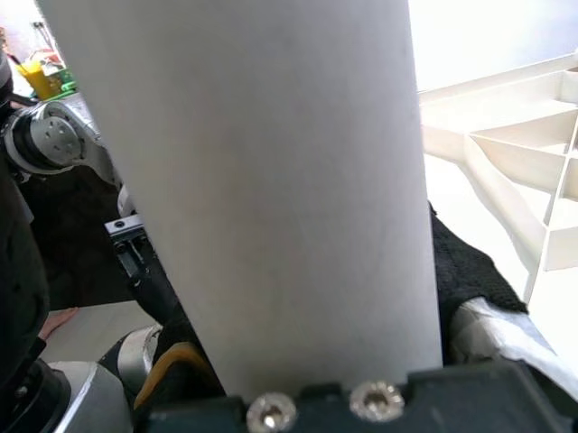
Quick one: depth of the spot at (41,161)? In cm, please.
About 30 centimeters

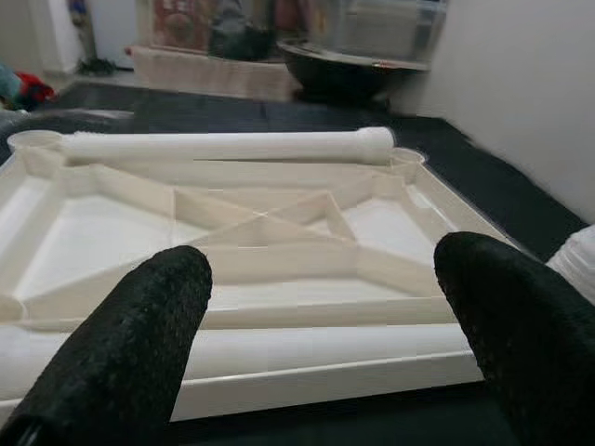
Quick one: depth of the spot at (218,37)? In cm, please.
About 107 centimeters

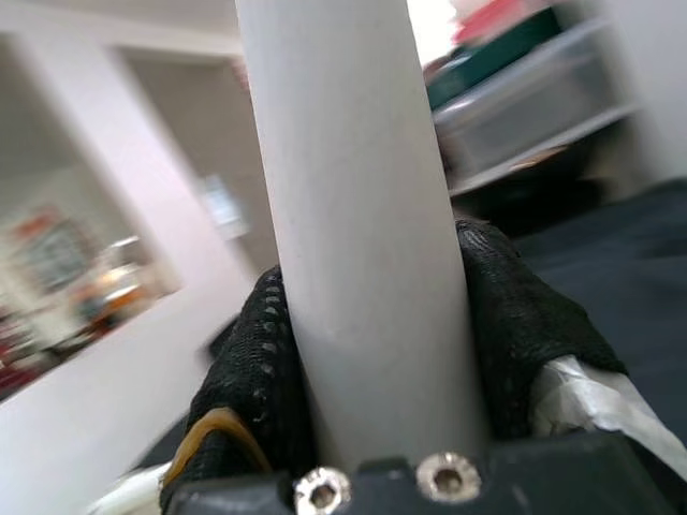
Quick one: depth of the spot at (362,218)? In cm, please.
About 7 centimeters

